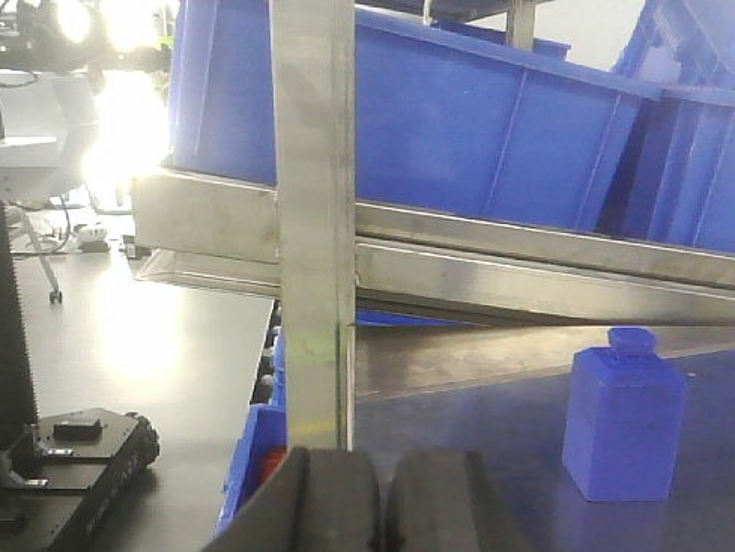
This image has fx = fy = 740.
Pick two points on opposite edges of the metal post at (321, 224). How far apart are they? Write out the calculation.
Physical size ≈ 6.1 cm
Edge pixels: (280, 224), (353, 224)
Size in pixels = 353 − 280 = 73 px
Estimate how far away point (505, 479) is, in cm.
41.5
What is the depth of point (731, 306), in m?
0.69
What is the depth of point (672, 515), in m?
0.39
